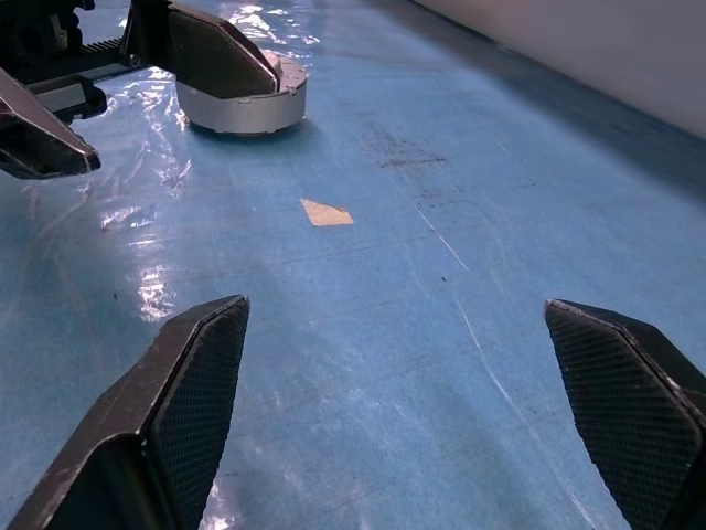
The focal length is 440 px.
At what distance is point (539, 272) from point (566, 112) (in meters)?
0.30

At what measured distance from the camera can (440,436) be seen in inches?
6.28

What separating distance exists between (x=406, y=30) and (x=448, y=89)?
0.796 ft

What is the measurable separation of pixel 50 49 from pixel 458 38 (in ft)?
2.02

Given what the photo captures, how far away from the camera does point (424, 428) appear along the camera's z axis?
161mm

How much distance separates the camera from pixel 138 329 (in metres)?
0.18

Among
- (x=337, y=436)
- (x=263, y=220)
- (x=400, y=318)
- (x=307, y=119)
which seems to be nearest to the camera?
(x=337, y=436)

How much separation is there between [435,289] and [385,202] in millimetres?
78

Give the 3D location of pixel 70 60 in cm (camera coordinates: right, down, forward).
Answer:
(-10.1, -7.6, 15.6)

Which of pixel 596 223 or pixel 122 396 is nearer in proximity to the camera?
pixel 122 396

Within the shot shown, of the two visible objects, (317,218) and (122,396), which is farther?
(317,218)

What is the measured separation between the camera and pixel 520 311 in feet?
0.70

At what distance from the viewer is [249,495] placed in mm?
136

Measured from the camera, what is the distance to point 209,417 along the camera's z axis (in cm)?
7.7

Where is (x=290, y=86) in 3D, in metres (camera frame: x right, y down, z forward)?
(-0.039, -0.123, 0.293)

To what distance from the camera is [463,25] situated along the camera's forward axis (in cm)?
70.1

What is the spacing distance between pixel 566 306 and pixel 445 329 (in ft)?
0.35

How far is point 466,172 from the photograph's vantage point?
0.32 metres

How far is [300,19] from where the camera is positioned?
60.5 cm

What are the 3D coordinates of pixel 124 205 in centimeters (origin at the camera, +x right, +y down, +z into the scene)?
(-12.3, -3.4, 23.7)

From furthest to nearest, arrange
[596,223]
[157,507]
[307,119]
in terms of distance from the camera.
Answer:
1. [307,119]
2. [596,223]
3. [157,507]

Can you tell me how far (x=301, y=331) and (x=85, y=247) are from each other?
0.12 m

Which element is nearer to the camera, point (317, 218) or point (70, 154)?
point (70, 154)
